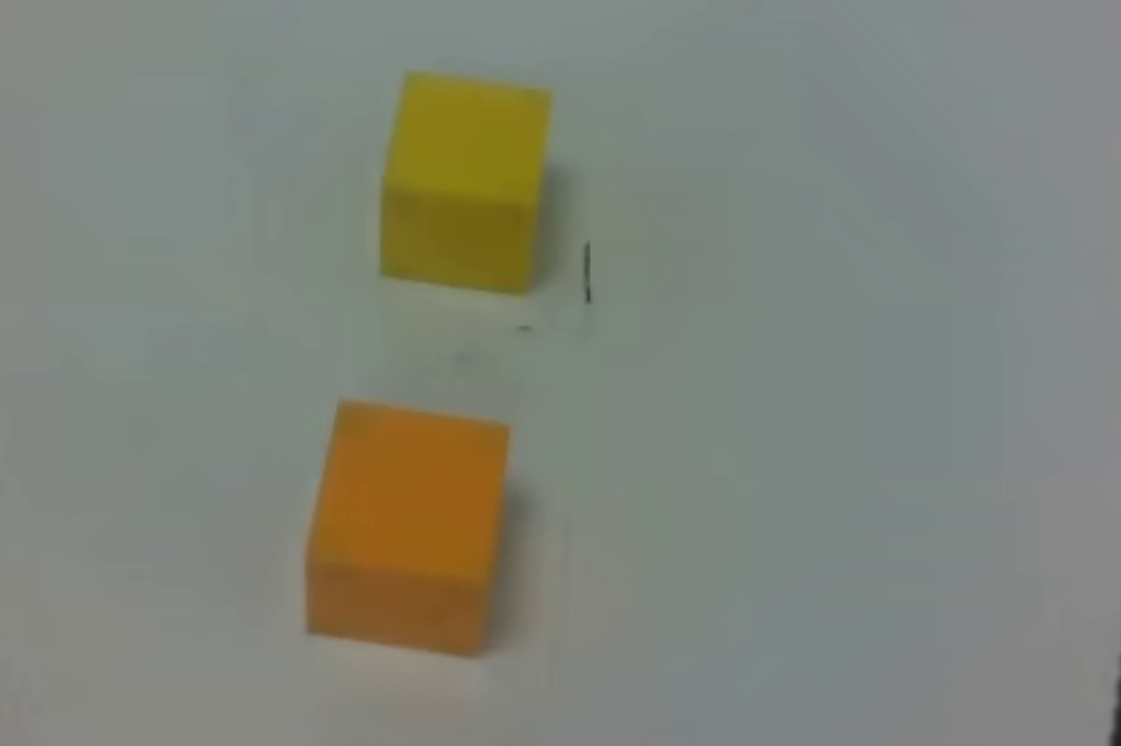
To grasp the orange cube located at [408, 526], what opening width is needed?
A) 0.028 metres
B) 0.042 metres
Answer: B) 0.042 metres
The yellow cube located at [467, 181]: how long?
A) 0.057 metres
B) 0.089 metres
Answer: A) 0.057 metres
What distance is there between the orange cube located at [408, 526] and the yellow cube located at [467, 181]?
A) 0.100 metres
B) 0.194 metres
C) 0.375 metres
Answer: A) 0.100 metres
